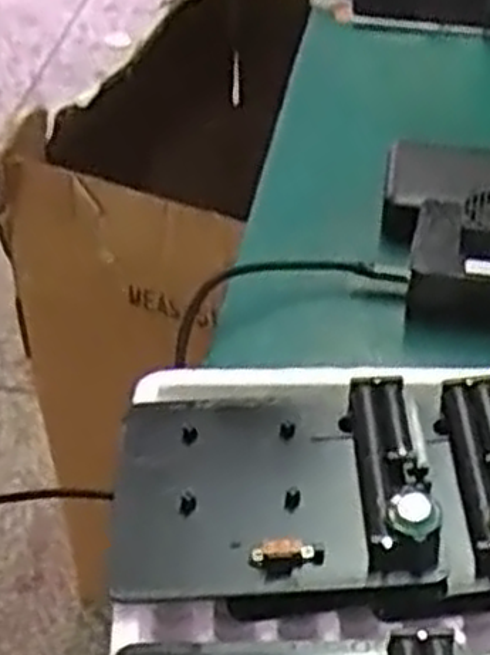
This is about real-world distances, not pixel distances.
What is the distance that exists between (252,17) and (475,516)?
96.6 centimetres

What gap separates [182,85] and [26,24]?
4.196 ft

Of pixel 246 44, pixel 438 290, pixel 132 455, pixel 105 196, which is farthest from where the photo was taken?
pixel 246 44

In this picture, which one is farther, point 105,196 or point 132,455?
point 105,196

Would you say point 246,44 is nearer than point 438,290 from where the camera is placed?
No

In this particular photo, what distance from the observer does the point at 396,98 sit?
0.795m

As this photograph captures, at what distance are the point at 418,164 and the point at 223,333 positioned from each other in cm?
18.0

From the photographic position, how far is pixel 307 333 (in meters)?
0.579

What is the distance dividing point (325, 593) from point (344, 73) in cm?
50.4

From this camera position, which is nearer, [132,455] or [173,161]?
[132,455]

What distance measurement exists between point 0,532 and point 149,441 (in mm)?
968

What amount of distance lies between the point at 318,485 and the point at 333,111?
1.346 feet

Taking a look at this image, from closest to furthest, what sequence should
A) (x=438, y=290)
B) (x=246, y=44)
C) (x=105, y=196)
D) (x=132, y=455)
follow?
(x=132, y=455) < (x=438, y=290) < (x=105, y=196) < (x=246, y=44)

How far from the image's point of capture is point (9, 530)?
1357 millimetres

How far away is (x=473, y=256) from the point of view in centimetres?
56.6

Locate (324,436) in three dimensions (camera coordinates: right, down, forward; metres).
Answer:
(0.035, 0.049, 0.453)

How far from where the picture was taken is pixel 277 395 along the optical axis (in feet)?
1.565

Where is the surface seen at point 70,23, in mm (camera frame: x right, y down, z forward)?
(-377, -660, 2471)

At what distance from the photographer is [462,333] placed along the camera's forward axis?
57.7 centimetres

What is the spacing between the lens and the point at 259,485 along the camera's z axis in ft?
1.415

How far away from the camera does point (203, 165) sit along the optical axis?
1439 millimetres

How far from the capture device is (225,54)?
1.294 meters

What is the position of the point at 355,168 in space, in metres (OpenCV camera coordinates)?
(0.080, -0.110, 0.740)
